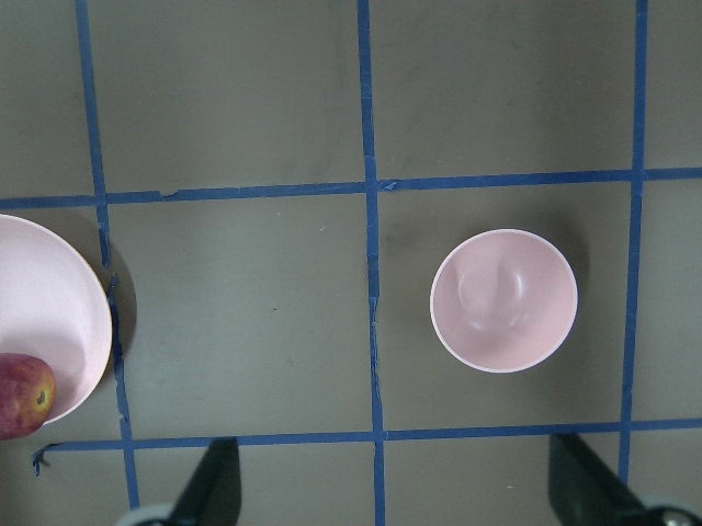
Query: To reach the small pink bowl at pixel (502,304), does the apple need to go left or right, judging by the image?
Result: right
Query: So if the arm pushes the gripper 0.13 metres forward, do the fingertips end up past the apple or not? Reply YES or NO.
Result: NO
